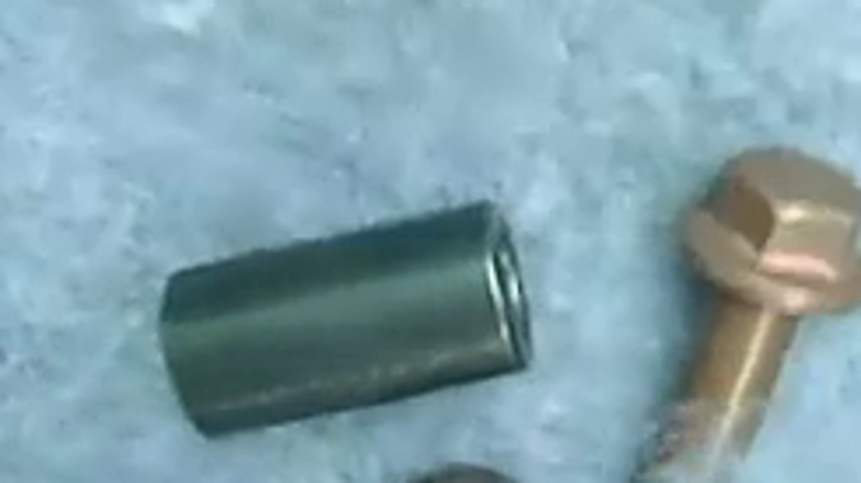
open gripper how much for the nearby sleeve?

0.7 in

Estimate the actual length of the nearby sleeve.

1.4 in

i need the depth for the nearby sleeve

6.0 in

